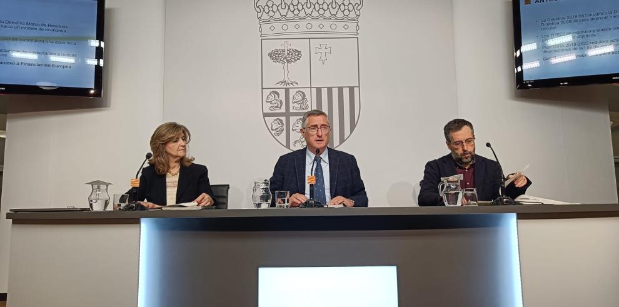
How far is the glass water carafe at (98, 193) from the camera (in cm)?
225.0
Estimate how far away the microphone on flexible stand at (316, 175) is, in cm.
231.6
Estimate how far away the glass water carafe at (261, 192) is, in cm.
235.4
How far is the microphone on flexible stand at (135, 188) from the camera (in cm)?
243.4
